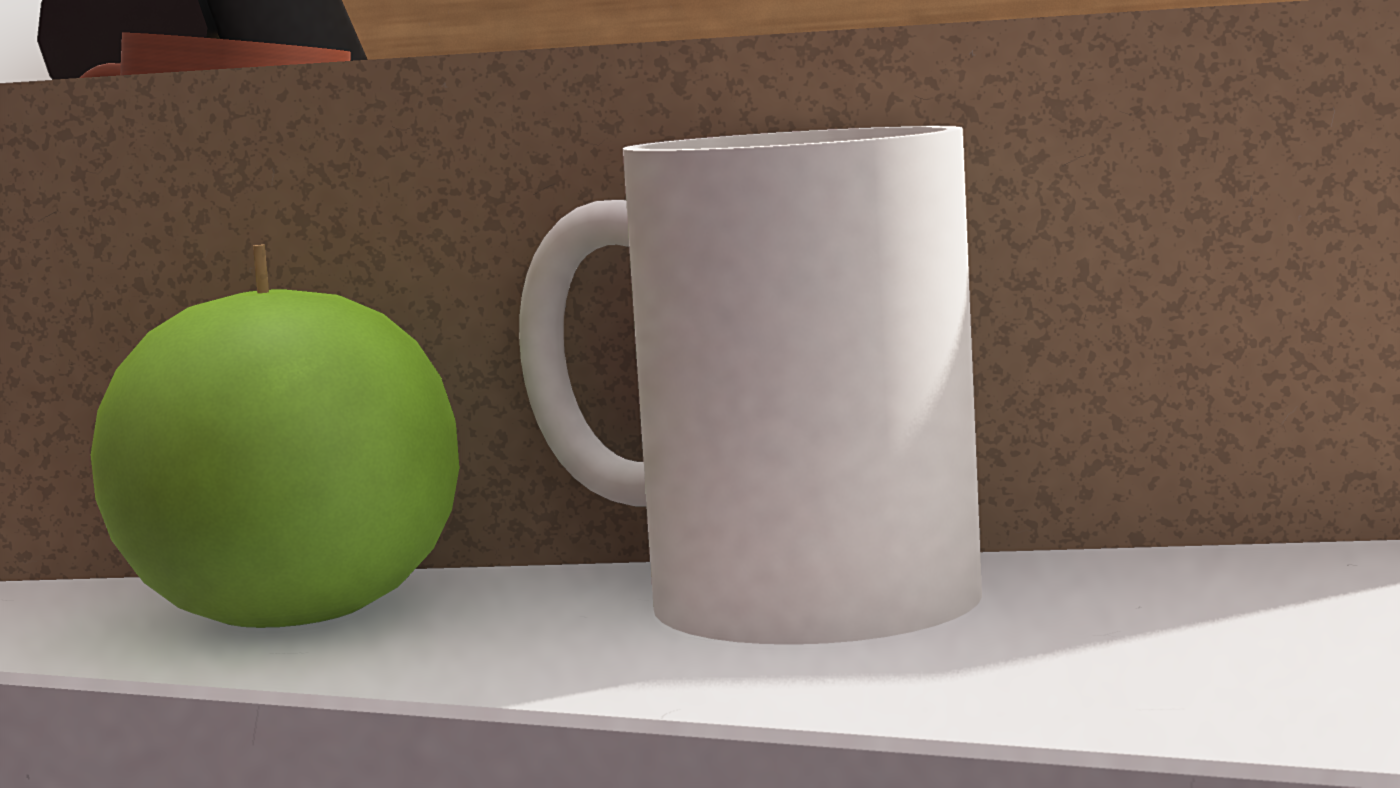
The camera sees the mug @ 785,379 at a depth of 42 cm.
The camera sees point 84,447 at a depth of 52 cm.
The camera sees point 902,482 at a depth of 42 cm.
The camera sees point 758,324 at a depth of 42 cm.
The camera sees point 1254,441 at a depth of 48 cm.
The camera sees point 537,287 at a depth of 48 cm.
